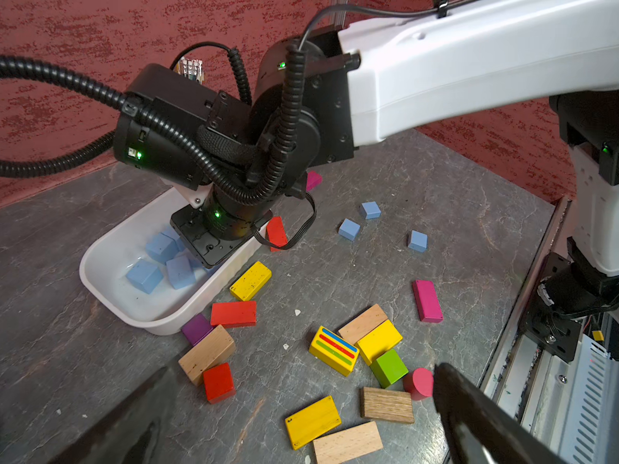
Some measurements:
estimated depth of pixel [347, 345]: 33.5 centimeters
more remote of pixel [483, 222] and pixel [350, 89]: pixel [483, 222]
range pixel [457, 389] to pixel [483, 222]: 55.9 centimeters
closer one (pixel [531, 206], pixel [592, 297]): pixel [592, 297]
camera-to-pixel [457, 389] distance: 8.3 centimeters
pixel [531, 206] distance from pixel [347, 345]: 55.1 centimeters
pixel [350, 89] / pixel [592, 297] distance: 44.9 centimeters
